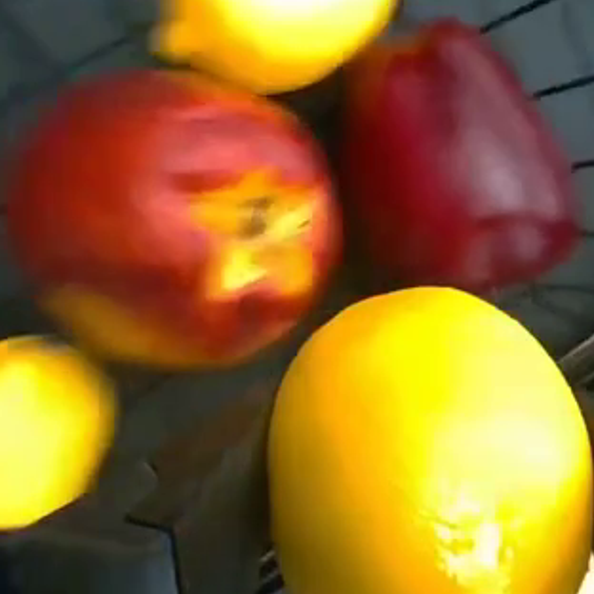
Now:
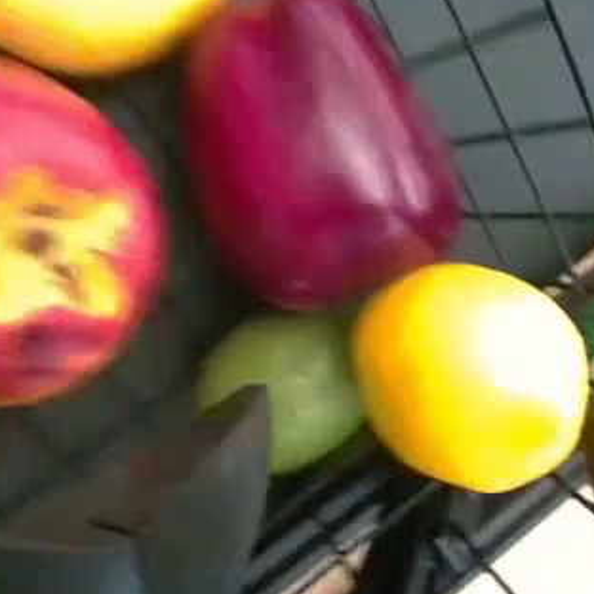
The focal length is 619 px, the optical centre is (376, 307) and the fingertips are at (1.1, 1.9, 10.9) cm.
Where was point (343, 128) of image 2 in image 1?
[484, 150]
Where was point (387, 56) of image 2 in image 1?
[520, 88]
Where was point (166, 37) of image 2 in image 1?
[329, 65]
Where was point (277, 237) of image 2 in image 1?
[424, 239]
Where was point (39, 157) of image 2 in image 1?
[264, 160]
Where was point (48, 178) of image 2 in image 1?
[271, 178]
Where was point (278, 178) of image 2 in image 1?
[428, 190]
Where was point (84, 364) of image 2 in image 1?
[277, 333]
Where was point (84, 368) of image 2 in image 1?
[276, 335]
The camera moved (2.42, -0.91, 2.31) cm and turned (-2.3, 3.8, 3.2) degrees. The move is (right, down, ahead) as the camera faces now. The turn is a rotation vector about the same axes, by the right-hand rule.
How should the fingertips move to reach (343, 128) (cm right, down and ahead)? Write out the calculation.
Match in image 1: (484, 150)
Lens distortion: small
Corrected for the turn = (484, 150) rotated by (2.3, -3.8, -3.2) degrees = (433, 120)
Disparity in x = 433 - 343 = 90 px
Pixels from centre = 433 - 376 = 57 px
Depth = (focal length * move right - pixels from centre * move ahead) / disparity = (619 * 2.42 - 57 * 2.31) / 90 = (1497.98 - 131.67) / 90 = 1366.31 / 90 = 15.2 cm
Right of the camera = (x - centre x) * depth / focal length = (343 - 376) * 15.2 / 619 = -0.8 cm
Down from the camera = (y - centre y) * depth / focal length = (128 - 307) * 15.2 / 619 = -4.4 cm
Offset = (right, down, depth) - fingertips = (-0.8, -4.4, 15.2) - (1.1, 1.9, 10.9) = (-1.9, -6.3, 4.3) cm
Between the fingers? no
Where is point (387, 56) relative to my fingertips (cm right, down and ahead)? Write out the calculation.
Match in image 1: (520, 88)
Lens distortion: small
Corrected for the turn = (520, 88) rotated by (2.3, -3.8, -3.2) degrees = (466, 56)
Disparity in x = 466 - 387 = 79 px
Pixels from centre = 466 - 376 = 90 px
Depth = (focal length * move right - pixels from centre * move ahead) / disparity = (619 * 2.42 - 90 * 2.31) / 79 = (1497.98 - 207.9) / 79 = 1290.08 / 79 = 16.3 cm
Right of the camera = (x - centre x) * depth / focal length = (387 - 376) * 16.3 / 619 = 0.3 cm
Down from the camera = (y - centre y) * depth / focal length = (56 - 307) * 16.3 / 619 = -6.6 cm
Offset = (right, down, depth) - fingertips = (0.3, -6.6, 16.3) - (1.1, 1.9, 10.9) = (-0.8, -8.5, 5.4) cm
Between the fingers? no
